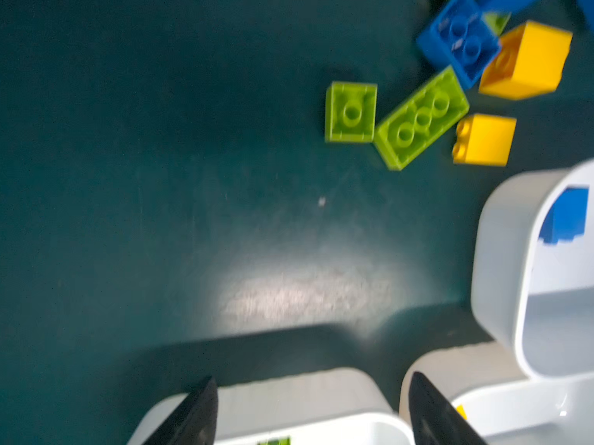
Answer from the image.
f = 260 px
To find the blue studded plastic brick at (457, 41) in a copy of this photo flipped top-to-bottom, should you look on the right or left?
right
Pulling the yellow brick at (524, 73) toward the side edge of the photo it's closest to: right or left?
right
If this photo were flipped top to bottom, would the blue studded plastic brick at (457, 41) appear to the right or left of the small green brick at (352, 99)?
right
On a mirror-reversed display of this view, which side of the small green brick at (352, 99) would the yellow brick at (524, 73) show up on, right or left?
left
